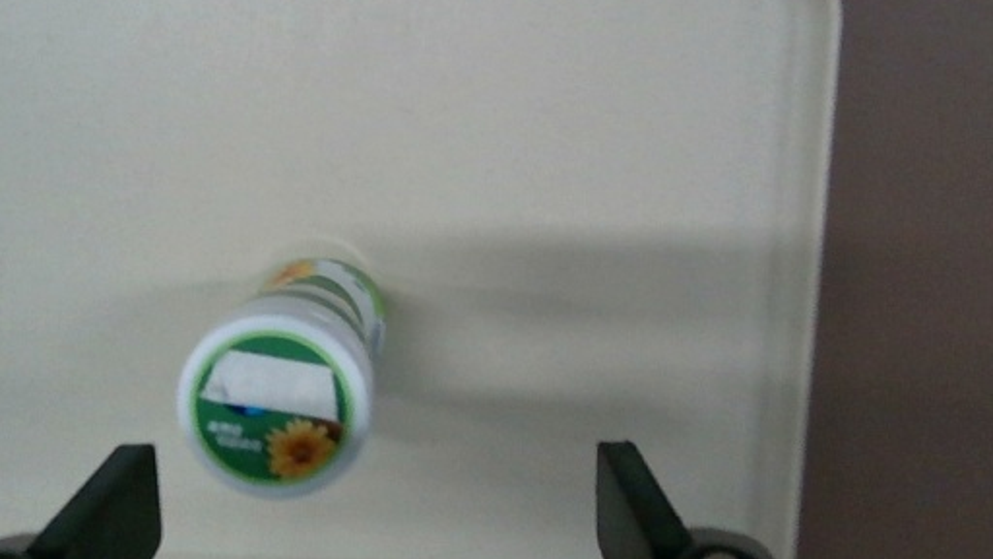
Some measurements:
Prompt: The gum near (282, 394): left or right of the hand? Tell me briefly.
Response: Measured against the claw, the gum near (282, 394) lies left.

